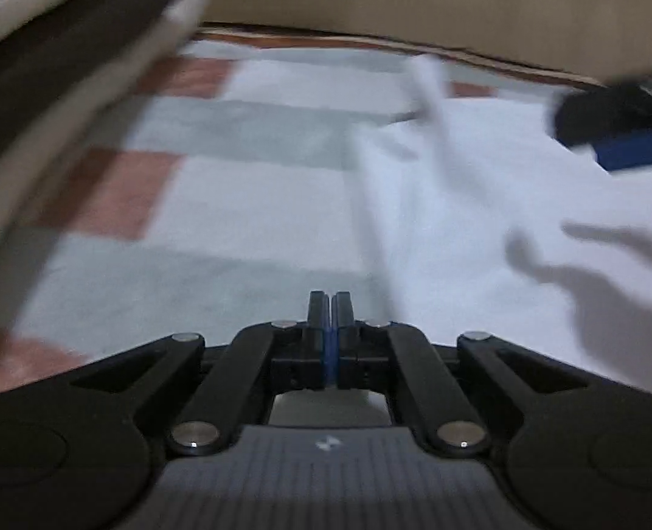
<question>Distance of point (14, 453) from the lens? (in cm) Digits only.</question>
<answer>5.2</answer>
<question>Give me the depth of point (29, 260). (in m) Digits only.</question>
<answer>0.191</answer>
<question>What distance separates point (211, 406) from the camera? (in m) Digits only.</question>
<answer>0.072</answer>
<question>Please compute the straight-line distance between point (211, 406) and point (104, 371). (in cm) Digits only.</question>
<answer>2.6</answer>
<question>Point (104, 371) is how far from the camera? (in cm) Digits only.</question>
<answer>8.0</answer>
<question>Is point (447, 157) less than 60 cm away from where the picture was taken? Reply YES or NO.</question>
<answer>YES</answer>
